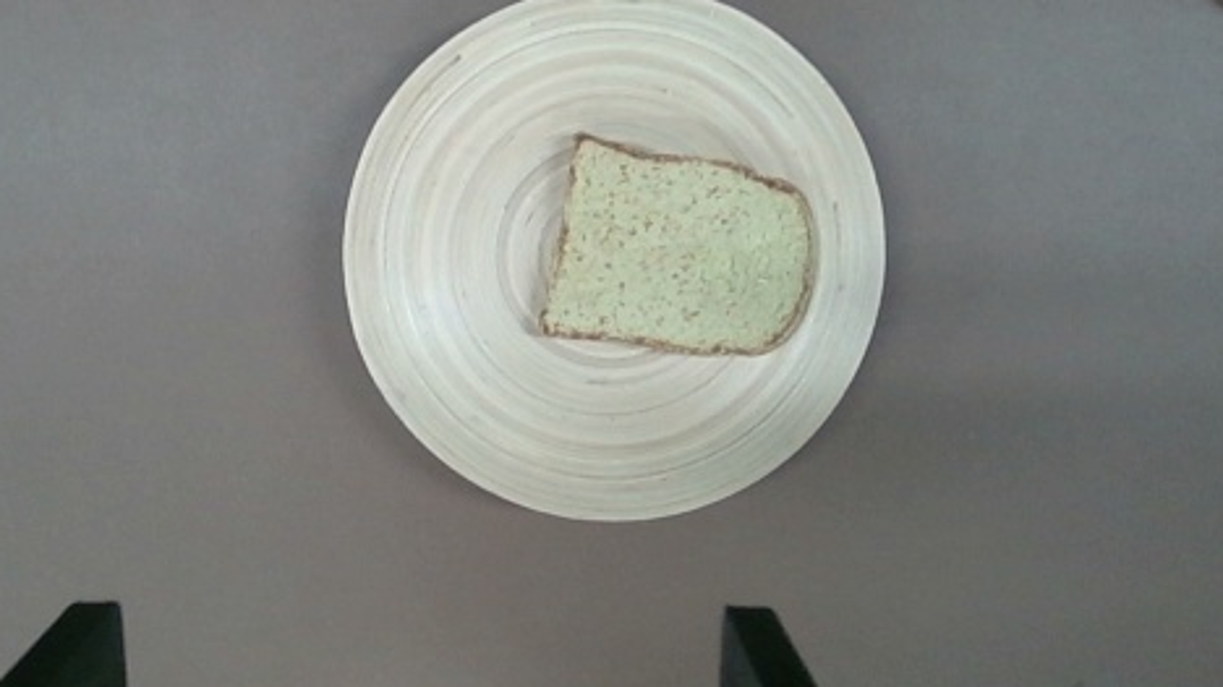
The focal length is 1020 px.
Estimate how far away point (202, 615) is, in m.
0.635
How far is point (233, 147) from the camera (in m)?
0.607
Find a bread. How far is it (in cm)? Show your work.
Pixel: (683, 257)
Edge pixels: (559, 233), (810, 283)
Apparent span = sqrt((810 - 559)^2 + (283 - 233)^2) = 256 px
Real span: about 14.2 cm
Depth = focal length * real span / apparent span = 1020 * 14.2 / 256 = 56.6 cm
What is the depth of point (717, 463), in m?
0.580
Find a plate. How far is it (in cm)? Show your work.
Pixel: (586, 429)
Edge pixels: (346, 252), (881, 252)
Apparent span = 881 - 346 = 535 px
Real span: about 29.7 cm
Depth = focal length * real span / apparent span = 1020 * 29.7 / 535 = 56.6 cm
